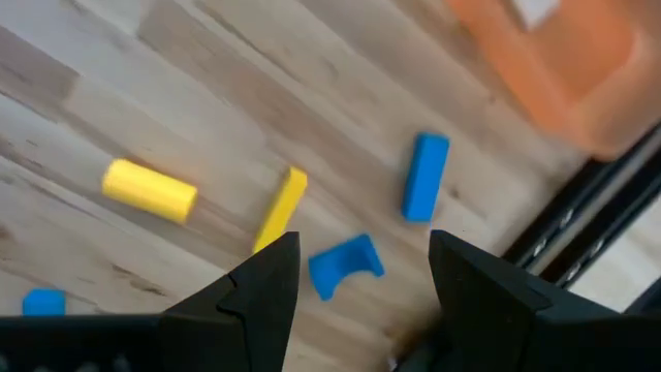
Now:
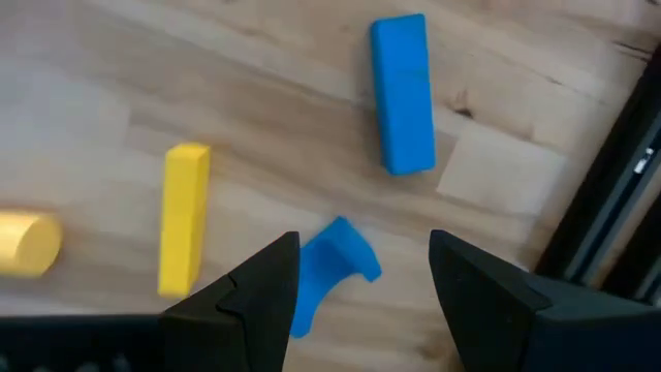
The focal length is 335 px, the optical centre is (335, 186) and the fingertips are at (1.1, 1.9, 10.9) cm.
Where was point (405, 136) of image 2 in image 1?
[420, 200]
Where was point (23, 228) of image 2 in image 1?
[190, 195]
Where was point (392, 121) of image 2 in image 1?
[416, 190]
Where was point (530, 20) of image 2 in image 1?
[504, 154]
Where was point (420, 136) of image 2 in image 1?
[428, 200]
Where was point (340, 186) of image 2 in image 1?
[372, 216]
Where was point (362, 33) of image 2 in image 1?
[412, 136]
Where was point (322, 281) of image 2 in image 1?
[343, 269]
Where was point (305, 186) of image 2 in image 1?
[352, 211]
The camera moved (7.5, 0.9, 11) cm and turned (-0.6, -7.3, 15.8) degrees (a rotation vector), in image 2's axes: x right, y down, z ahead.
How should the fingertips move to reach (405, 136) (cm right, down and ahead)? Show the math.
Same point in image 1: (420, 200)
Lens distortion: small
Corrected for the turn = (420, 200) rotated by (0.6, 7.3, -15.8) degrees = (467, 166)
Disparity in x = 467 − 405 = 62 px
Pixels from centre = 467 − 335 = 132 px
Depth = (focal length × move right − pixels from centre × move ahead) ÷ disparity = (335 × 7.5 − 132 × 11) ÷ 62 = (2512.5 − 1452) ÷ 62 = 1060.5 ÷ 62 = 17.1 cm
Right of the camera = (x − centre x) × depth ÷ focal length = (405 − 335) × 17.1 ÷ 335 = 3.6 cm
Down from the camera = (y − centre y) × depth ÷ focal length = (136 − 186) × 17.1 ÷ 335 = -2.6 cm
From the fingertips = (right, down, depth) − fingertips = (3.6, -2.6, 17.1) − (1.1, 1.9, 10.9) = (2.5, -4.5, 6.2) cm
Is that point where the fingertips would close? no
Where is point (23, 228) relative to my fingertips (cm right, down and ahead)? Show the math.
Same point in image 1: (190, 195)
Lens distortion: small
Corrected for the turn = (190, 195) rotated by (0.6, 7.3, -15.8) degrees = (245, 223)
Disparity in x = 245 − 23 = 222 px
Pixels from centre = 245 − 335 = -90 px
Depth = (focal length × move right − pixels from centre × move ahead) ÷ disparity = (335 × 7.5 − (-90) × 11) ÷ 222 = (2512.5 − (-990)) ÷ 222 = 3502.5 ÷ 222 = 15.8 cm
Right of the camera ≈ -14.9 cm
Down from the camera ≈ 2.0 cm
From the fingertips = (right, down, depth) − fingertips = (-14.9, 2.0, 15.8) − (1.1, 1.9, 10.9) = (-16.0, 0.1, 4.9) cm
Is that point where the fingertips would close? no
